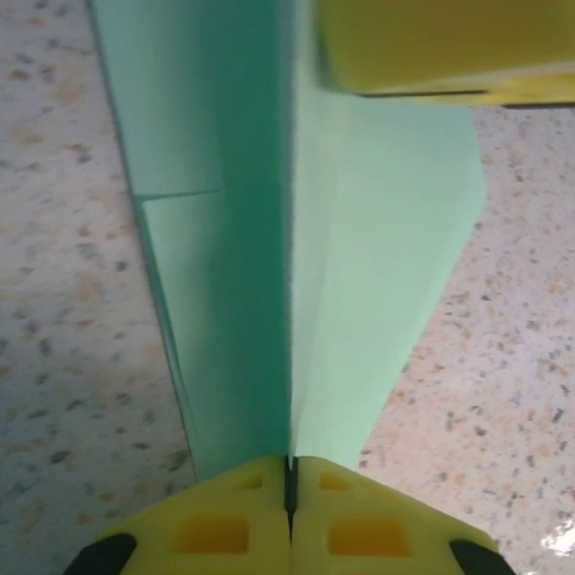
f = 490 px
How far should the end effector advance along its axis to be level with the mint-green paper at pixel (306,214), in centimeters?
3.6
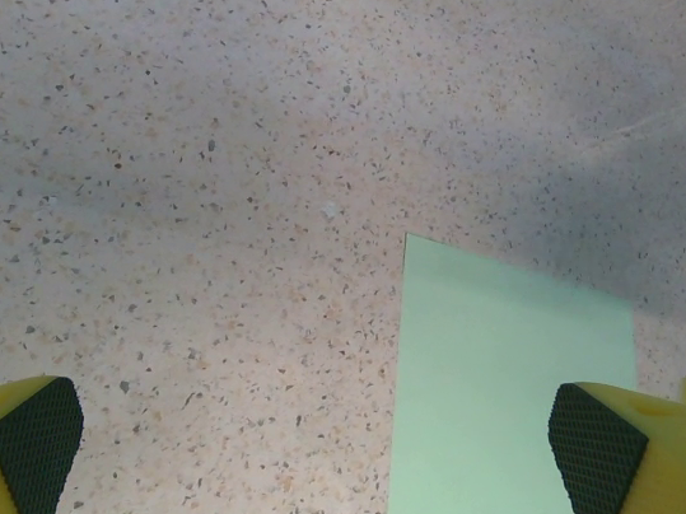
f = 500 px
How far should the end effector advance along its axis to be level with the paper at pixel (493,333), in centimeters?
14.8
